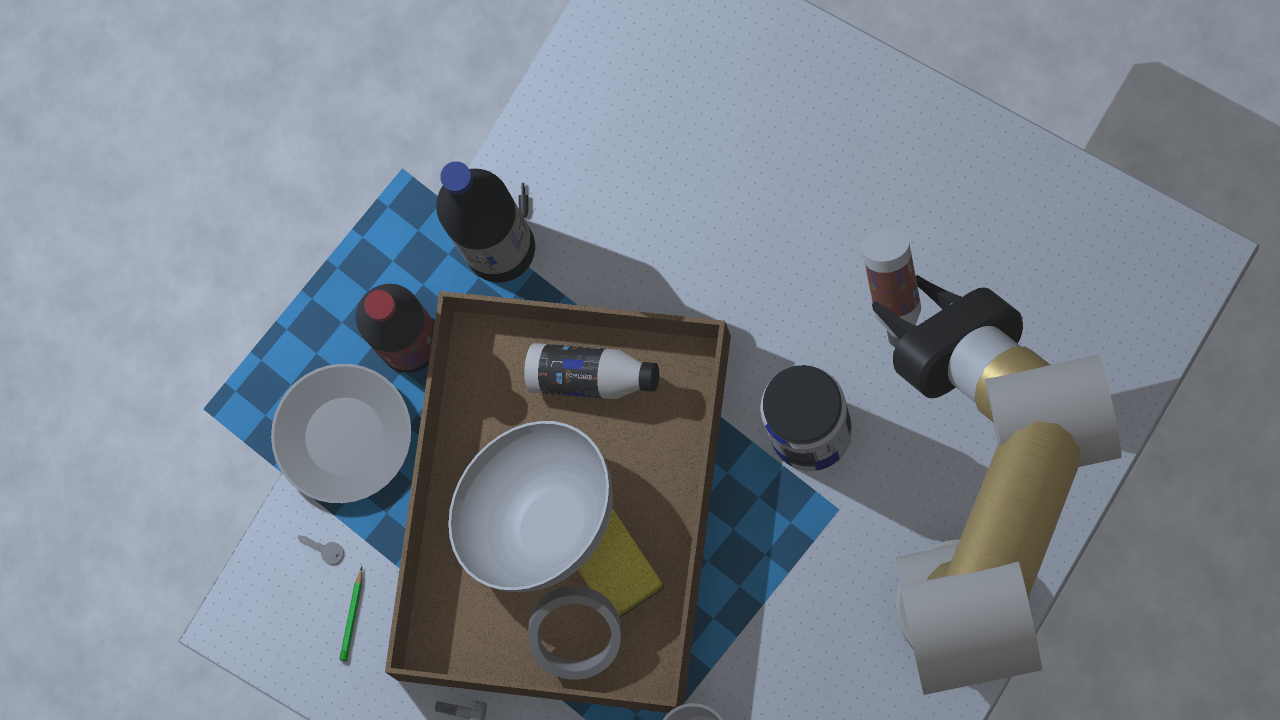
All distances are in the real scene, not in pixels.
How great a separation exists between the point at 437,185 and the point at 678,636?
114.7 cm

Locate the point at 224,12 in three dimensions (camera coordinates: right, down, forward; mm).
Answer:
(-551, -461, 4758)

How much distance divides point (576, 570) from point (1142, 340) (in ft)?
2.079

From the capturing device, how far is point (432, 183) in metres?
4.679

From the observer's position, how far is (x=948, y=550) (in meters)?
3.569

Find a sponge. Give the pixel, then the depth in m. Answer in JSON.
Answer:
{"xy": [620, 569], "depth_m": 3.692}

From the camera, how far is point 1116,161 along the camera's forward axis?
15.051 ft

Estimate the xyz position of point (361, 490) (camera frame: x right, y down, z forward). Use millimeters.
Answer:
(-291, 136, 3750)

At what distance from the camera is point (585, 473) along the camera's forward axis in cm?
370.9

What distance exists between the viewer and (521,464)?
12.275 feet

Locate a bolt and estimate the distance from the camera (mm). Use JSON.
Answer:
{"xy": [463, 710], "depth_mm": 3689}

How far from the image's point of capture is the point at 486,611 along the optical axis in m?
3.725

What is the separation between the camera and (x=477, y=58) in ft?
15.444

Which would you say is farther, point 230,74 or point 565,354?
point 230,74

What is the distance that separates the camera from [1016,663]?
3.199 m

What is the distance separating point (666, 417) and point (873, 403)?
0.216m

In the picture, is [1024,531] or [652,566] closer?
[1024,531]

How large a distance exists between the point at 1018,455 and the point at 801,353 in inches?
19.17

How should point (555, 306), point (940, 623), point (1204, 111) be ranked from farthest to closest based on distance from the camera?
point (1204, 111) > point (555, 306) > point (940, 623)
